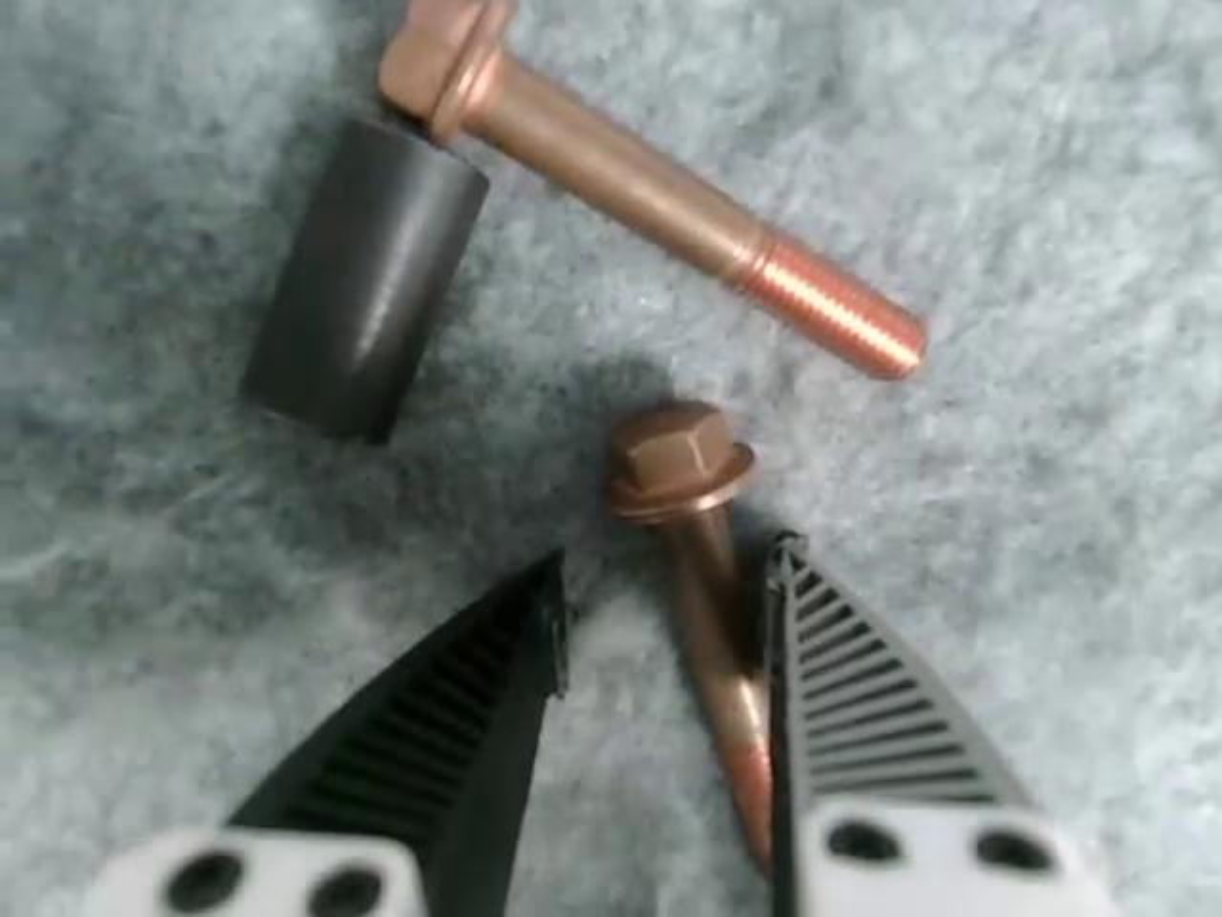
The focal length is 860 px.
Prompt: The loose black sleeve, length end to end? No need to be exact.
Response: 3 cm

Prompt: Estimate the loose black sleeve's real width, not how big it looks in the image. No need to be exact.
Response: 2 cm

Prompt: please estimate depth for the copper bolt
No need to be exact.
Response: 11 cm

